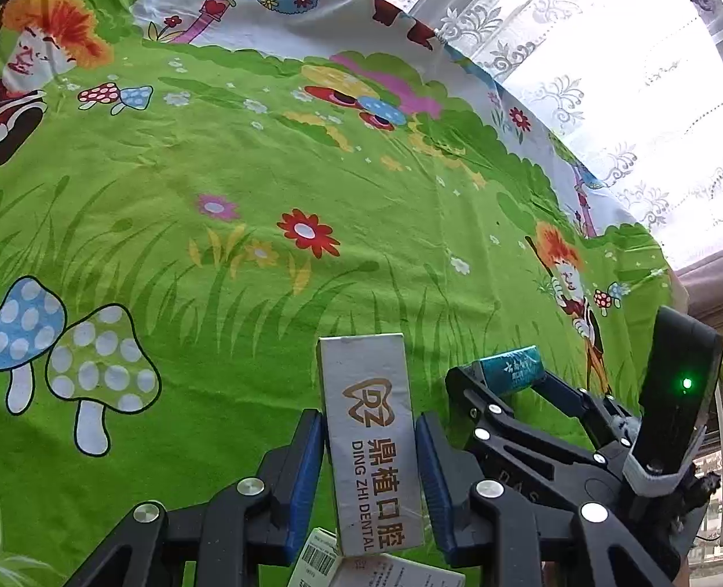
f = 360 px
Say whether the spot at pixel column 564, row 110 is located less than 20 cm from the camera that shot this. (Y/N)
N

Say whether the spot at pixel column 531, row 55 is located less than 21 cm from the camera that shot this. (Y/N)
N

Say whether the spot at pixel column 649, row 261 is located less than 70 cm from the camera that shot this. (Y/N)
Y

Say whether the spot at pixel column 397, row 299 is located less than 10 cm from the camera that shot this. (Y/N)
N

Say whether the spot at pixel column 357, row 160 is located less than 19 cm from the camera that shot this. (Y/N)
N

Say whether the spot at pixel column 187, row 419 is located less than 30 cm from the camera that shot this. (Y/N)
Y

